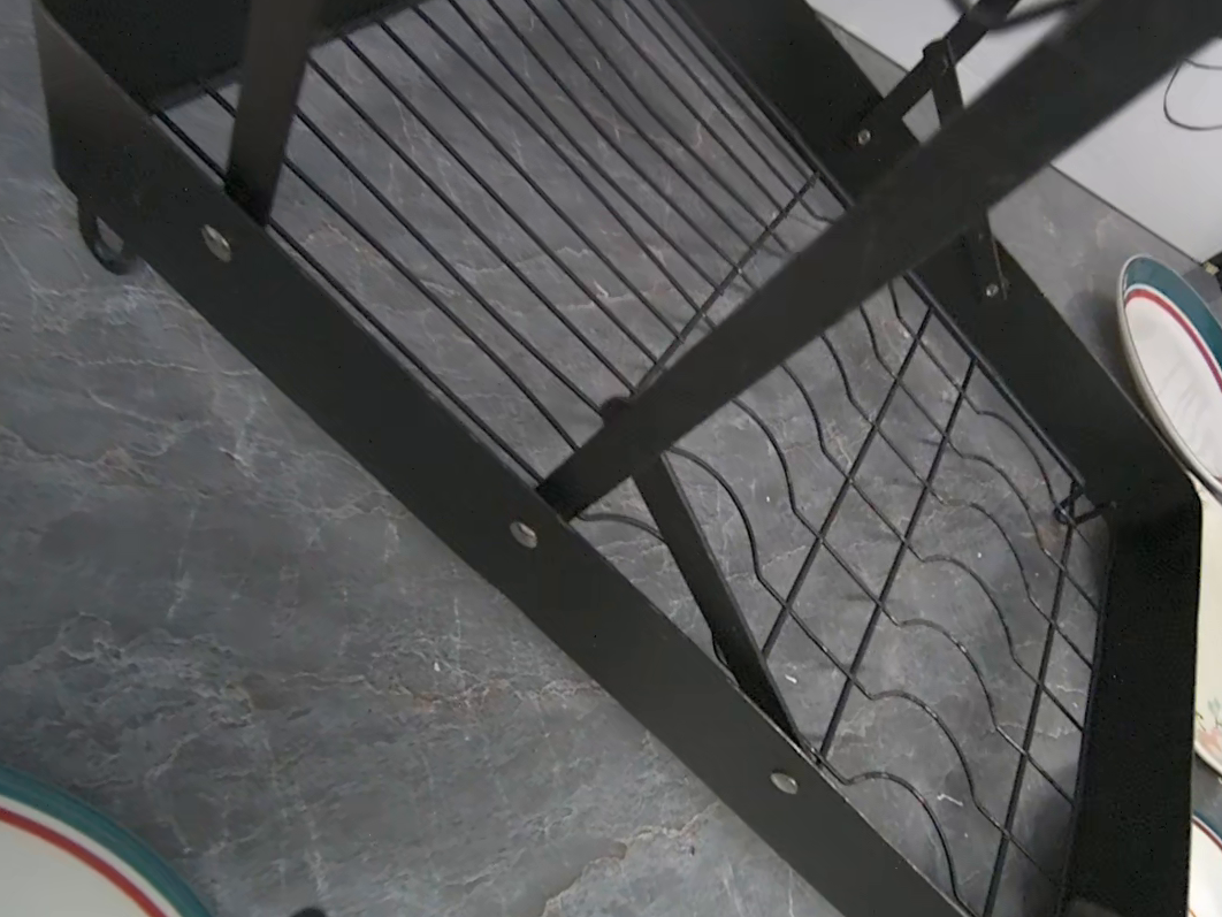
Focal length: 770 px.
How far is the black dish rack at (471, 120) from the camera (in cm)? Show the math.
True span ≈ 43.1 cm
Opposite edges: (42, 66), (1127, 398)
Apparent span = √((1127 - 42)² + (398 - 66)²) = 1135 px
Distance from the camera = focal length × true span / apparent span = 770 × 43.1 / 1135 = 29.2 cm
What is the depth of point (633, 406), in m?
0.155
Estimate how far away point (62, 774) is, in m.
0.178
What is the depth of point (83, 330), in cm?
20.9
